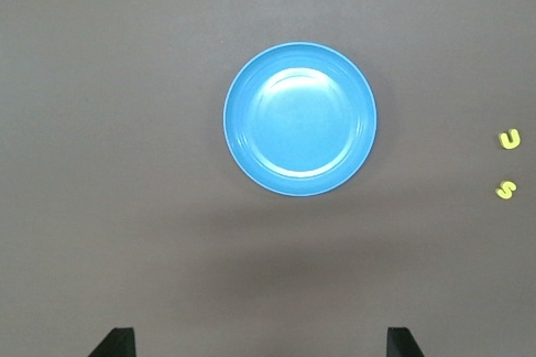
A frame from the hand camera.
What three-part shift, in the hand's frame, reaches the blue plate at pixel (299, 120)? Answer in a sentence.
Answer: In the tool frame, the blue plate is offset from the fingertips by 23mm right, 99mm up and 415mm forward.
